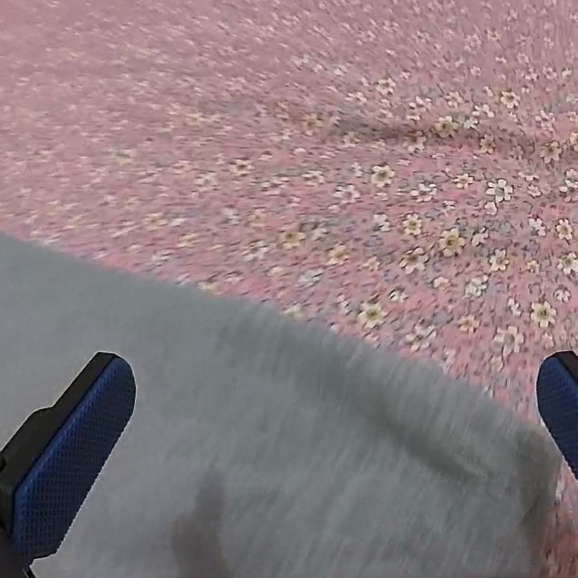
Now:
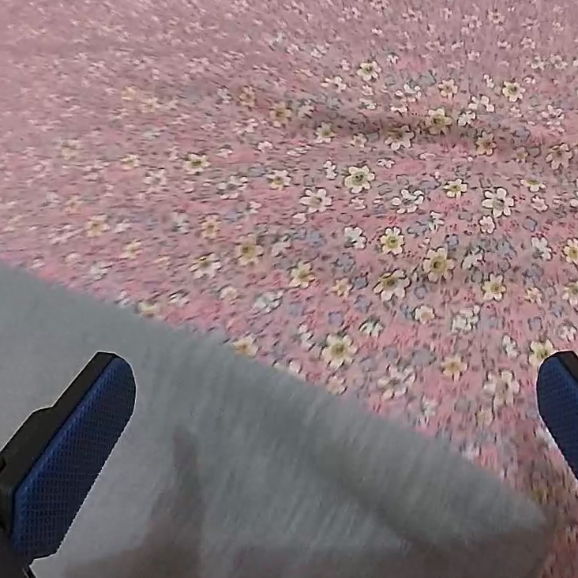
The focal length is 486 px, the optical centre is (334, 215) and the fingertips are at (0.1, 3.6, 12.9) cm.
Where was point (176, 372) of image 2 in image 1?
[234, 335]
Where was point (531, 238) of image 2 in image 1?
[528, 218]
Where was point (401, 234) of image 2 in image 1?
[420, 219]
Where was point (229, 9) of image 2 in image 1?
[257, 34]
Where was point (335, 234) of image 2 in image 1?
[365, 220]
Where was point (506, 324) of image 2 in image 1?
[510, 289]
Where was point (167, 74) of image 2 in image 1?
[209, 92]
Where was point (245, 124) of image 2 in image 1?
[282, 133]
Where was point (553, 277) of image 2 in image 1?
[549, 251]
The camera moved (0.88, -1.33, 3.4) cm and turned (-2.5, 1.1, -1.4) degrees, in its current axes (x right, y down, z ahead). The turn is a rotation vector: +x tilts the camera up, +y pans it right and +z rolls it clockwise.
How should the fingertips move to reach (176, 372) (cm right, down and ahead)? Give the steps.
In image 1: (234, 335)
Lens distortion: too large to triangulate
Depth by eye ≈ 14.3 cm
Right of the camera ≈ -5.0 cm
Down from the camera ≈ 5.0 cm
From the fingertips = (right, down, depth) - fingertips = (-5.0, 5.0, 14.3) - (0.1, 3.6, 12.9) = (-5.1, 1.4, 1.4) cm
Between the fingers? no
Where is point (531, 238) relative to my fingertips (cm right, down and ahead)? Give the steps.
In image 1: (528, 218)
Lens distortion: noticeable, but triangulation still works here
Without the rotation = (528, 218) rotated by (2.5, -1.1, 1.4) degrees = (517, 201)
Parallax in y = 201 - 238 = -37 px
Pixels from centre = 201 - 215 = -14 px
Depth = (focal length × move down - pixels from centre × move ahead) / parallax = (486 × (-1.33) - (-14) × 3.4) / (-37) = (-646.38 - (-47.6)) / (-37) = -598.78 / (-37) = 16.2 cm
Right of the camera ≈ 7.0 cm
Down from the camera ≈ 0.8 cm
From the fingertips = (right, down, depth) - fingertips = (7.0, 0.8, 16.2) - (0.1, 3.6, 12.9) = (6.9, -2.8, 3.3) cm
Between the fingers? no
